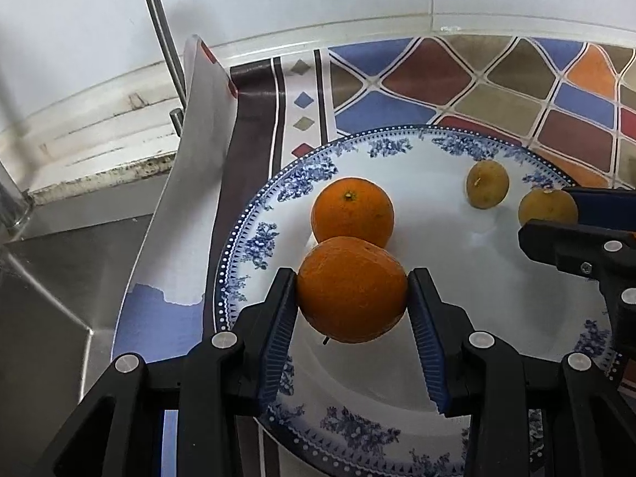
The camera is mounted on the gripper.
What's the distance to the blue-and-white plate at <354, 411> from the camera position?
11.3 centimeters
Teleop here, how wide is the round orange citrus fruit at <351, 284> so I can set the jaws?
3.8 centimeters
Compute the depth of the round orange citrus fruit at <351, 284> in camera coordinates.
10.3 centimeters
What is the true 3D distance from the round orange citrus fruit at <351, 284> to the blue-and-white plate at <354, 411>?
5.9 centimeters
